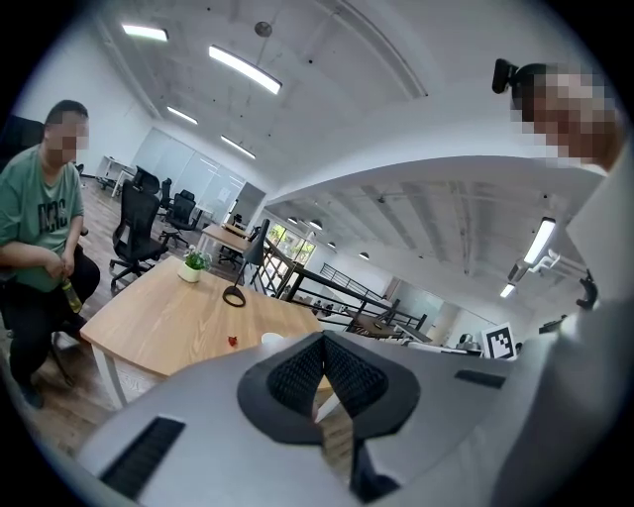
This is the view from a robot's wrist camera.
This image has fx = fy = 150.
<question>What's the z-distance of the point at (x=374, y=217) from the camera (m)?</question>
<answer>about 4.962 meters</answer>
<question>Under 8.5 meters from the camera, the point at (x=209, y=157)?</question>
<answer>yep</answer>
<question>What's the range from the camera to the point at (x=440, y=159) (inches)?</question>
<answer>about 27.7 inches</answer>
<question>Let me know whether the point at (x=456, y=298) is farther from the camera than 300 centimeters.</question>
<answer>yep</answer>
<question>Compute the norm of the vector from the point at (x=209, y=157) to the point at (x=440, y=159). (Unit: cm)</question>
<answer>about 596.6 centimeters</answer>
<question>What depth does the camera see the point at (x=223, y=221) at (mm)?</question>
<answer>about 4689 millimeters</answer>
